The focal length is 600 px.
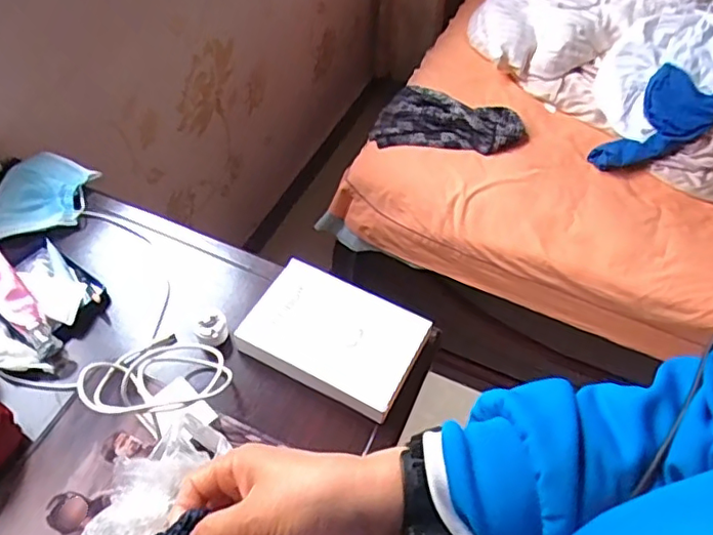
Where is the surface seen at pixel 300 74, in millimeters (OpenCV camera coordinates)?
(-145, -500, 1547)

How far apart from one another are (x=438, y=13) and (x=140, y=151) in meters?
1.097

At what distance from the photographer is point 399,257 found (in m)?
1.227

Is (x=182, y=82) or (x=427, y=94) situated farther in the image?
(x=427, y=94)

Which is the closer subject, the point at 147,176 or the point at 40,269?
the point at 40,269

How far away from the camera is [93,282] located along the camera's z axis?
0.652 metres

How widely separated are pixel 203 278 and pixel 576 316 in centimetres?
75.8

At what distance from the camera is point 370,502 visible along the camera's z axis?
0.318 metres

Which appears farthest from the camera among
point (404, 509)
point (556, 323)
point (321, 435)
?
point (556, 323)

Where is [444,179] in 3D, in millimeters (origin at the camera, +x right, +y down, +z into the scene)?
(169, -169, 1155)

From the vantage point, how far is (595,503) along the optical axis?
30.6cm

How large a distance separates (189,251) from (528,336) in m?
0.812

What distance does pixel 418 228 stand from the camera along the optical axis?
116.0 cm

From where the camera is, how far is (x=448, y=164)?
116.2 centimetres

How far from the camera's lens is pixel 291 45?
4.718 ft

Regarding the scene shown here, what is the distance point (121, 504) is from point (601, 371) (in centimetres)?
112.0

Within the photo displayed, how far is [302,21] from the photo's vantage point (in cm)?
145.1

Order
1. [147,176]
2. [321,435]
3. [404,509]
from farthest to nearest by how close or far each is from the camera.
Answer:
[147,176]
[321,435]
[404,509]

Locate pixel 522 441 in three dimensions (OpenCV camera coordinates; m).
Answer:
(0.090, 0.094, 0.322)

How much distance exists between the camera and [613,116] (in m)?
1.231

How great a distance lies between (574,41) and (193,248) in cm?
98.2

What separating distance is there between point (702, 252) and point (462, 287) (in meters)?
0.440

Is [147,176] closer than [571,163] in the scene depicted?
Yes
